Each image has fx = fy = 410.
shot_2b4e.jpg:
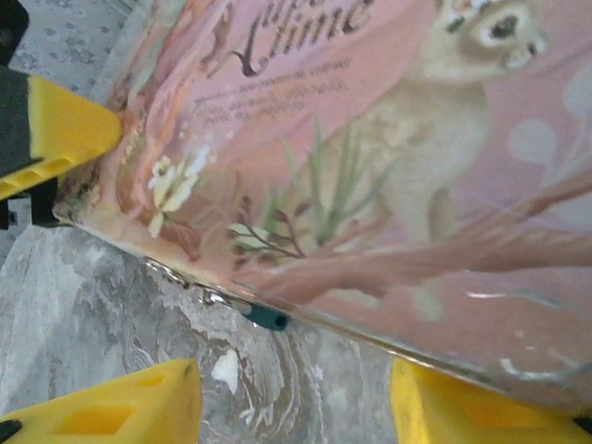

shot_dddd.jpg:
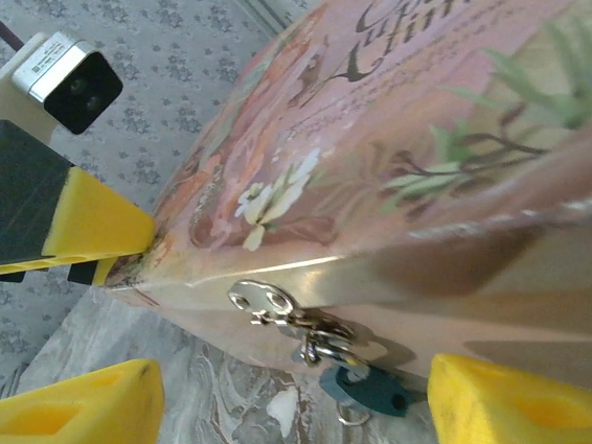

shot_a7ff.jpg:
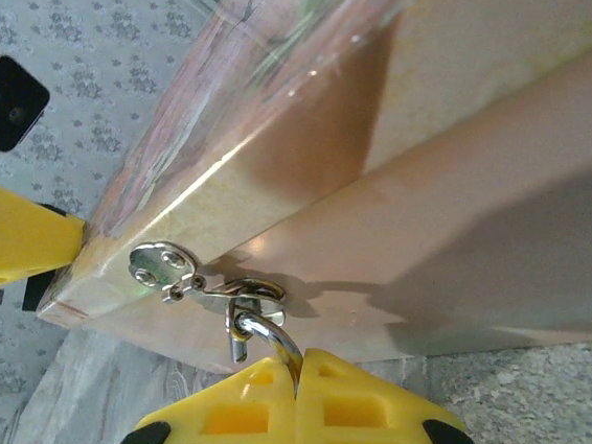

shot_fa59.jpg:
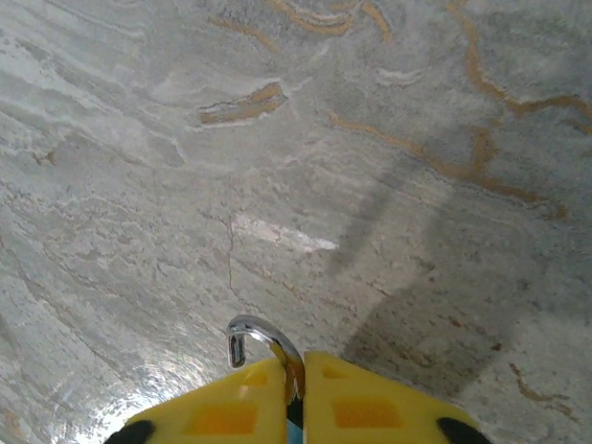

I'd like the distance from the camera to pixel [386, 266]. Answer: ~9.1 centimetres
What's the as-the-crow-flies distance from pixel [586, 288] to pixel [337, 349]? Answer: ~5.6 centimetres
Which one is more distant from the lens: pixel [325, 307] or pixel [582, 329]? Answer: pixel [325, 307]
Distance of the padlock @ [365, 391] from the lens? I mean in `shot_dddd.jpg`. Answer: ~12.8 centimetres
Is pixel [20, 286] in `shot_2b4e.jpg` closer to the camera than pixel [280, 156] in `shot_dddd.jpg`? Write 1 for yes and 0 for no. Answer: 0
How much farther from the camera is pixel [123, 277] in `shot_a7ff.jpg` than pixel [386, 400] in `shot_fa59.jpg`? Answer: 2.7 centimetres
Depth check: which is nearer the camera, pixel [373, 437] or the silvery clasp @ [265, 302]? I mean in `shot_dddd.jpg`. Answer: the silvery clasp @ [265, 302]
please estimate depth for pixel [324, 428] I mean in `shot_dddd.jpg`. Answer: ~16.0 centimetres
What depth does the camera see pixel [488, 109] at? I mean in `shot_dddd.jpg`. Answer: ~6.7 centimetres
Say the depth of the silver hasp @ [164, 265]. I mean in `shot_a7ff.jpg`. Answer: ~8.4 centimetres
